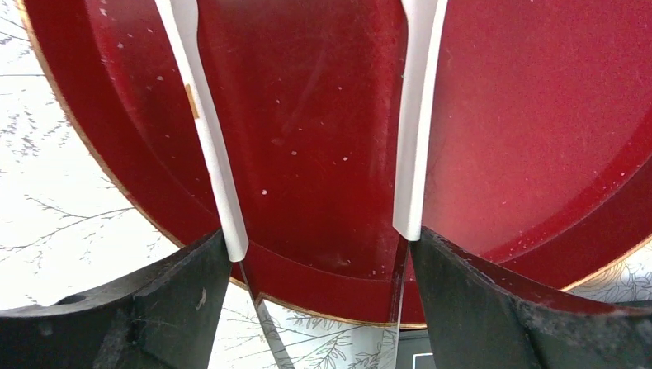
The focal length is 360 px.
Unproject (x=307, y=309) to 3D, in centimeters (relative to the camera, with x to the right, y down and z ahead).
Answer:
(-0.8, 5.5, 15.4)

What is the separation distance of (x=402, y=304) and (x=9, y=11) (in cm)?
20.8

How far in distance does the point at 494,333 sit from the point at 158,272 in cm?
8.5

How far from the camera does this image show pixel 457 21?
0.503 ft

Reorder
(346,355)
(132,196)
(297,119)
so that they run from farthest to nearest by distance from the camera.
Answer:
(346,355) > (297,119) > (132,196)

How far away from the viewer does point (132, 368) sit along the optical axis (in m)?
0.072

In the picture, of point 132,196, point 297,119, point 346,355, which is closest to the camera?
point 132,196

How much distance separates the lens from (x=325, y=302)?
0.160 m

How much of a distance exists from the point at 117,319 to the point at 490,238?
6.56 inches

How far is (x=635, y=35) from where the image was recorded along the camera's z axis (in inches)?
6.35

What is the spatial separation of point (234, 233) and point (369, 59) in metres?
0.092

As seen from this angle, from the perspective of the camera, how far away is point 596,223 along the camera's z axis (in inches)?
6.90

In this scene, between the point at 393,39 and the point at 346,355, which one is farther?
the point at 346,355

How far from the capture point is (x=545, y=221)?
180mm

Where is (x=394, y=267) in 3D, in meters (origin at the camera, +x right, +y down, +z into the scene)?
(0.034, 0.041, 0.178)

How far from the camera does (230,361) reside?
0.620 ft

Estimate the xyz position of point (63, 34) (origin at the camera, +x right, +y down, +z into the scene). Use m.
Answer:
(-0.096, -0.055, 0.130)

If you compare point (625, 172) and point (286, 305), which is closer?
point (286, 305)

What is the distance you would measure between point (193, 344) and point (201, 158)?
8.1 cm

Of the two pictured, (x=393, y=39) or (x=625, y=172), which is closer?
(x=393, y=39)

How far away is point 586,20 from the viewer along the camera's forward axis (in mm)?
158

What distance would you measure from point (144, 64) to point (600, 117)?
0.682ft

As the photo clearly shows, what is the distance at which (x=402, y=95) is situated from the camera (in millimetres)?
158
